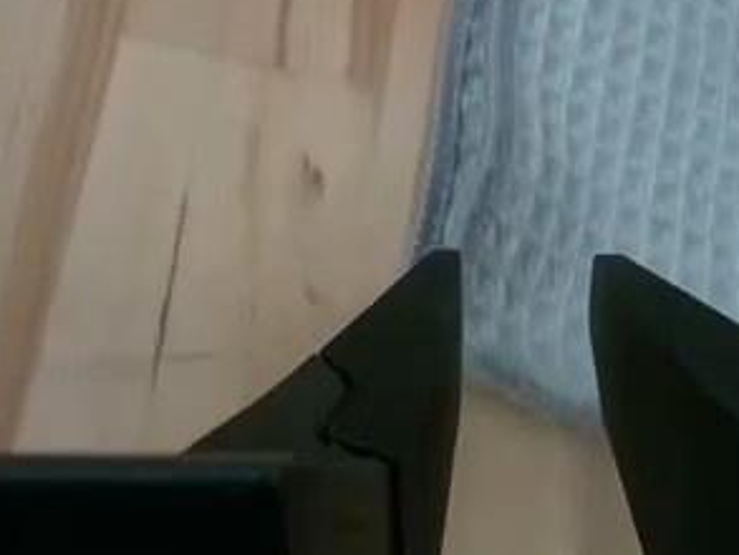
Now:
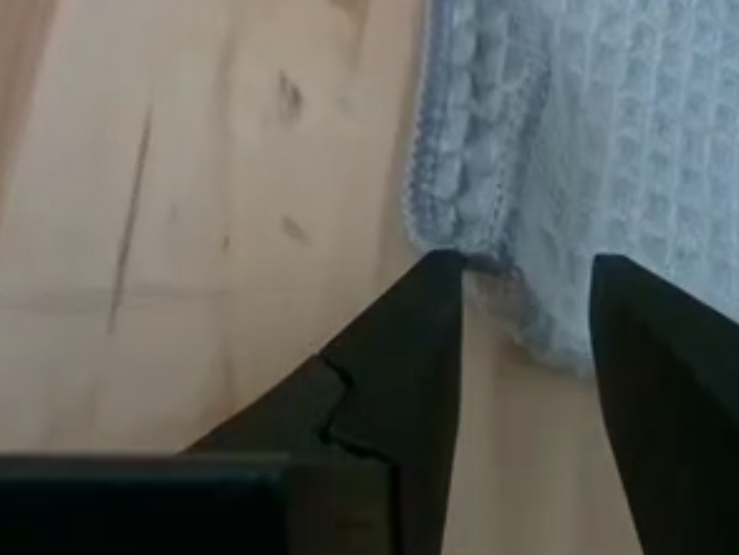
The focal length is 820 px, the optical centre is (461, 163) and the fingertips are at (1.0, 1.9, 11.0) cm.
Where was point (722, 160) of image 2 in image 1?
[726, 221]
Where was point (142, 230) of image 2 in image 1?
[178, 303]
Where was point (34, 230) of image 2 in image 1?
[84, 308]
